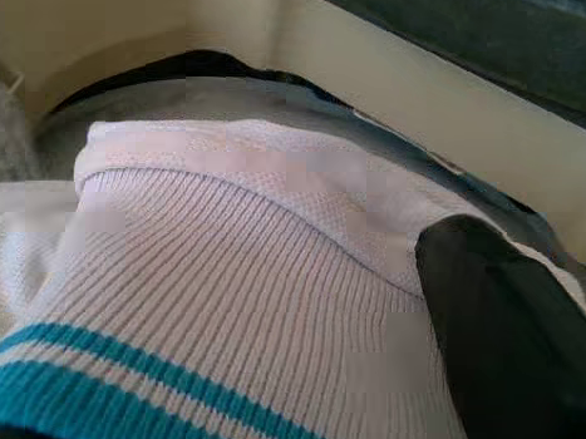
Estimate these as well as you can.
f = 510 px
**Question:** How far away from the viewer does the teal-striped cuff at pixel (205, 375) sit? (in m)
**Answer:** 0.059 m

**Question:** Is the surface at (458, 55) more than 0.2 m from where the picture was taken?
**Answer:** yep

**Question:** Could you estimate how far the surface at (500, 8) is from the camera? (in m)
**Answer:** 0.295 m

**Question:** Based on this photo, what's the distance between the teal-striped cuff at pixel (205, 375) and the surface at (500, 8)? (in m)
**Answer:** 0.303 m

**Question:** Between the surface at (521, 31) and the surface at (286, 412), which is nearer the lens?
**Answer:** the surface at (286, 412)

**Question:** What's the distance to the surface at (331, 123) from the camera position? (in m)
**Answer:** 0.417 m

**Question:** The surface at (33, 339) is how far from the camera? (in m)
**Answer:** 0.056 m

